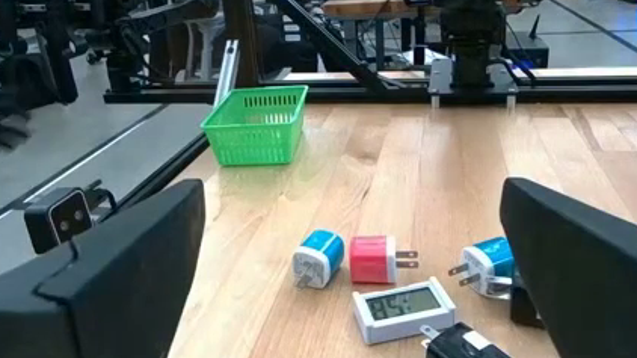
### Relative to where the hand is now, is the small display near (414, 301) left or right?
Right

### Along the approach vector, what's the offset from the TCP to the small display near (414, 301)?
172mm

